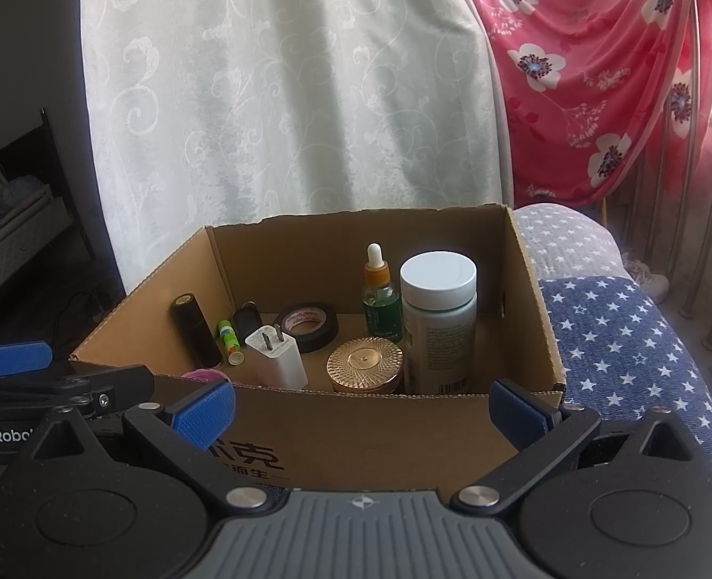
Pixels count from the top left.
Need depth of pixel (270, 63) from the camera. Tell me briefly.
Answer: About 788 mm from the camera.
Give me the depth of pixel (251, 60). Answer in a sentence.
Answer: It's 600 mm away.
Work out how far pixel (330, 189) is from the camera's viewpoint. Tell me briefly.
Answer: Maybe 1010 mm.
